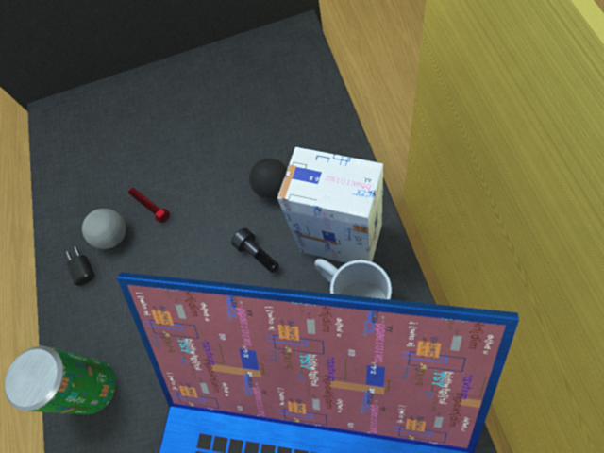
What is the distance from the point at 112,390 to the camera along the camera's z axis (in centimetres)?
60.2

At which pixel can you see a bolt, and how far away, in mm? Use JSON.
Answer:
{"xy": [253, 248], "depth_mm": 635}

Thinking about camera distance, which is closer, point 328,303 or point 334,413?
point 328,303

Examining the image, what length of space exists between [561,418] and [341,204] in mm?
710

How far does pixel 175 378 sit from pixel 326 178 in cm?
28.0

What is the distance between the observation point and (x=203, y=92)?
781 mm

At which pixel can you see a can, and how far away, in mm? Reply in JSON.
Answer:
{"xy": [58, 382], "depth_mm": 502}

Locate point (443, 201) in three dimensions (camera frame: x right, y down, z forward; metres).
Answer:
(0.351, -0.062, 1.197)

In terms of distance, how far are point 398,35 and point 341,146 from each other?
1.406 meters

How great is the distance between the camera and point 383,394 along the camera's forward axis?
481mm

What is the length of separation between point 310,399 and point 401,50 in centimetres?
166.6

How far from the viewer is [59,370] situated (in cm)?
50.6

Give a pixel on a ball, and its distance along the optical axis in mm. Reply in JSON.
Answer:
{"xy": [267, 177], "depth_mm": 639}

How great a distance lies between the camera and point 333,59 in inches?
30.27

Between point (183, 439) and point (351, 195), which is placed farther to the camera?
point (183, 439)

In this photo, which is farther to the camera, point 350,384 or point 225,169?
point 225,169

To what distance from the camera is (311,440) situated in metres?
0.545

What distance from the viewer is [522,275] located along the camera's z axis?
85.9 cm

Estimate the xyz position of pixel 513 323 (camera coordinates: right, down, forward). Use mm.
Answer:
(171, 78, 388)

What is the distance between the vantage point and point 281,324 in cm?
44.4
